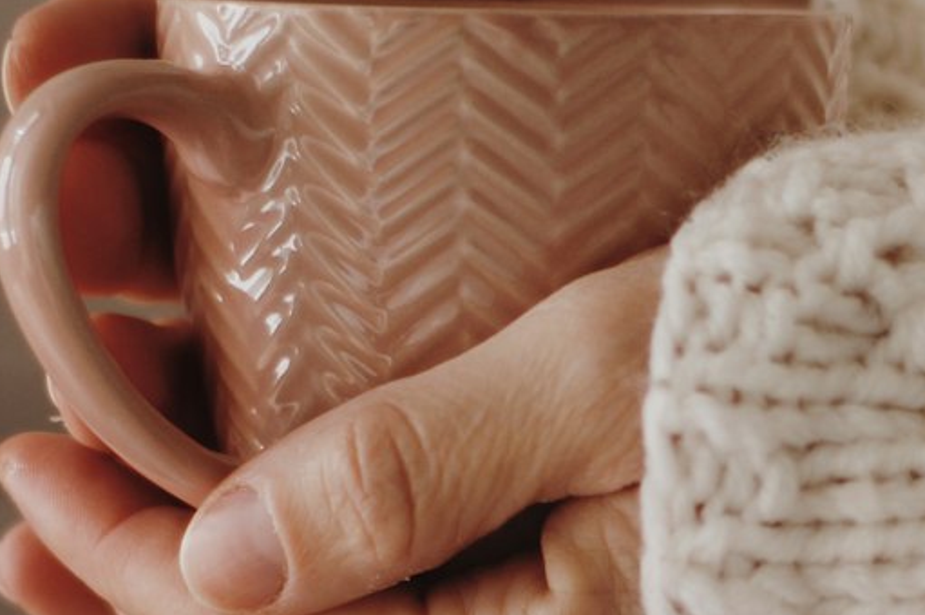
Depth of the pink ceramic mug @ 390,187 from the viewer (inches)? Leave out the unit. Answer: 16.3
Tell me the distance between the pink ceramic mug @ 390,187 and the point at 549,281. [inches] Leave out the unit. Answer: 1.1
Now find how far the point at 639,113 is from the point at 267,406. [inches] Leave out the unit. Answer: 2.8
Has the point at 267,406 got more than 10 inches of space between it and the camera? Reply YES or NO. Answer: YES
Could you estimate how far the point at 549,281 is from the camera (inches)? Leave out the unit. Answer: 16.9
